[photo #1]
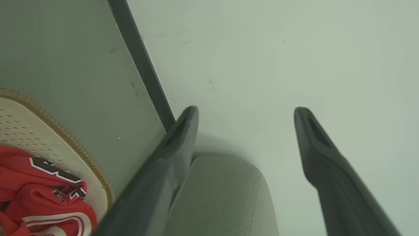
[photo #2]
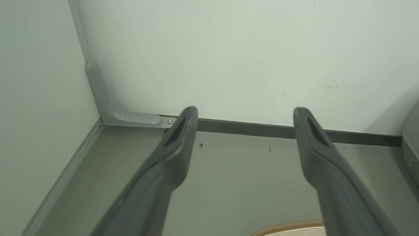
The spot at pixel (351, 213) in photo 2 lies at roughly 6.5cm from the camera.
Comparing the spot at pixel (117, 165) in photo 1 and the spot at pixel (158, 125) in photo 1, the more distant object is the spot at pixel (158, 125) in photo 1.
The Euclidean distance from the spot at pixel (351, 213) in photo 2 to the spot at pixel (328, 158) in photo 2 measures 2.2cm.
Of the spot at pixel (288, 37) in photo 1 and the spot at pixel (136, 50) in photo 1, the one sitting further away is the spot at pixel (136, 50) in photo 1.
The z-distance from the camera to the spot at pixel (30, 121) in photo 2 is 47.9cm.
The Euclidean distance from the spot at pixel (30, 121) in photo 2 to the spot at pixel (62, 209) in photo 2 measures 23.1cm.
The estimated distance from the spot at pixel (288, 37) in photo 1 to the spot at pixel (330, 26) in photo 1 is 9.8cm.
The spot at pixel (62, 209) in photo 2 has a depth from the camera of 59.2cm.
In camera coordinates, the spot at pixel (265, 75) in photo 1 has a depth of 60.4cm.
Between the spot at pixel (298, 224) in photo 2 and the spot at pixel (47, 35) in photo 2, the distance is 59.2cm.
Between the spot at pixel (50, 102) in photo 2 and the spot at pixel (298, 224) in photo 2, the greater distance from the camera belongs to the spot at pixel (50, 102) in photo 2.
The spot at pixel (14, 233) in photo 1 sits 30.7cm from the camera.
